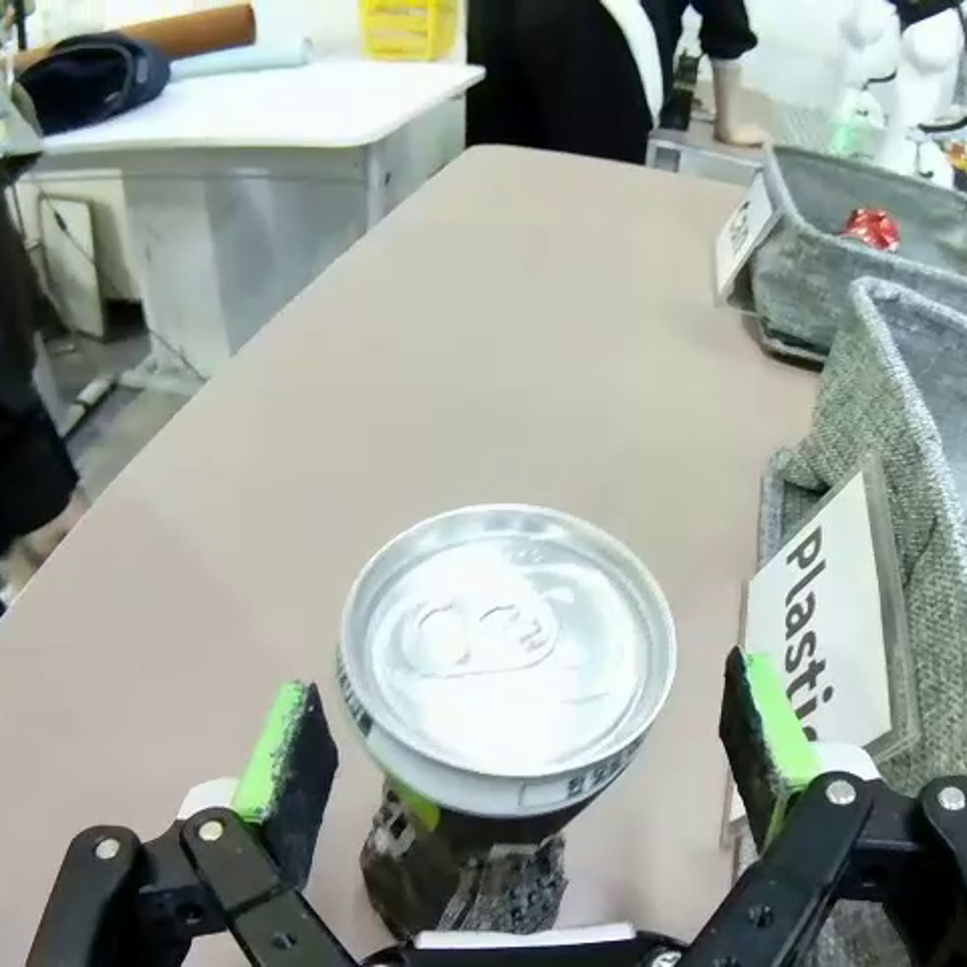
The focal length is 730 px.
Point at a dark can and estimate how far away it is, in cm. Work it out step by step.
Pixel: (506, 647)
Opposite edges: (357, 723), (655, 714)
Size in the image = √((655 − 357)² + (723 − 714)²) = 298 px
True size ≈ 4.4 cm
Depth = focal length × true size / size in the image = 730 × 4.4 / 298 = 10.8 cm
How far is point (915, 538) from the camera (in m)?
0.176
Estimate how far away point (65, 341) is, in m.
2.011
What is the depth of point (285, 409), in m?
0.369
